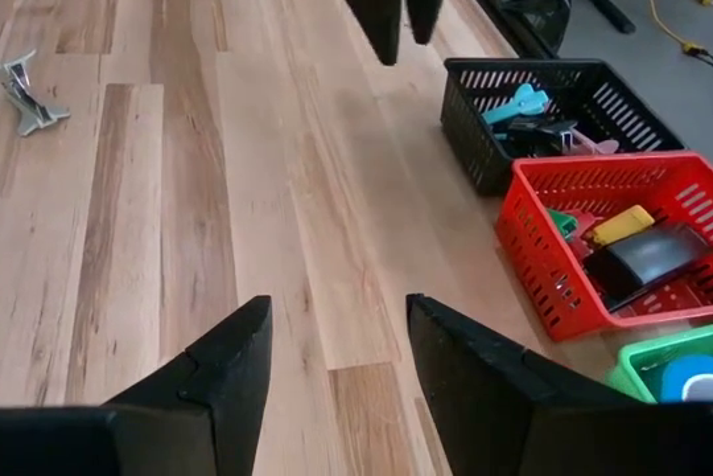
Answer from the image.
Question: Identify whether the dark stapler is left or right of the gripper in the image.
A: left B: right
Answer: B

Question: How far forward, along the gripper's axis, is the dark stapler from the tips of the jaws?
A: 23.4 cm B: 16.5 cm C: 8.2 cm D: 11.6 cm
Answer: D

